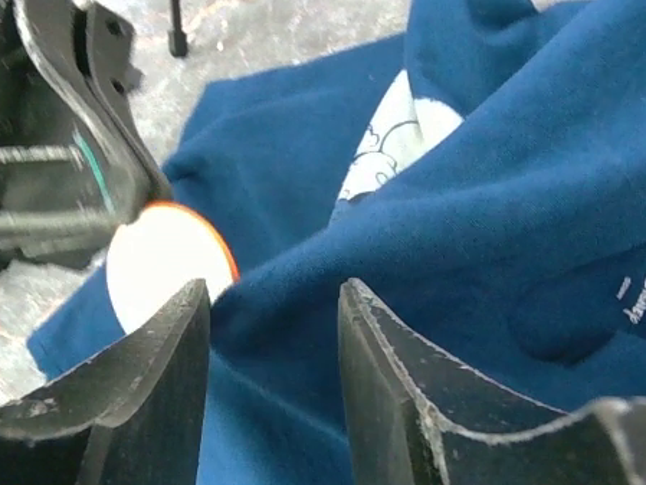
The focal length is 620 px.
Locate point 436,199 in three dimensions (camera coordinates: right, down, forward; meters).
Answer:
(0.031, -0.012, 0.172)

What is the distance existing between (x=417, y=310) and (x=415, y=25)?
159mm

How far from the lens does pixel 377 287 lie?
0.535 feet

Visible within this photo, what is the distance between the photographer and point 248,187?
1.103 feet

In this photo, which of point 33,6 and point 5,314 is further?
point 5,314

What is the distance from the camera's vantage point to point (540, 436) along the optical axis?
0.043 m

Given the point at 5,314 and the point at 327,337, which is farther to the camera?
the point at 5,314

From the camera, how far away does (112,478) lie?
0.198 feet

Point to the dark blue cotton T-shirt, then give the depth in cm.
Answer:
[564, 133], 19.6 cm

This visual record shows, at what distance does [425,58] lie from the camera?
28.0 centimetres

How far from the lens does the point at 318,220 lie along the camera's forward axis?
320 mm

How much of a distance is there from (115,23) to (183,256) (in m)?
0.129

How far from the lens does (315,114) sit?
0.342 meters

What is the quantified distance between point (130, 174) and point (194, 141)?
0.665 feet

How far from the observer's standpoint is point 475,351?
0.202 metres

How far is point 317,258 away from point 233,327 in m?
0.027

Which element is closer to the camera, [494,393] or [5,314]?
[494,393]

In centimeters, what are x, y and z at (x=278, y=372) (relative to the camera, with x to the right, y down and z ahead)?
(-1.1, 3.2, 15.5)
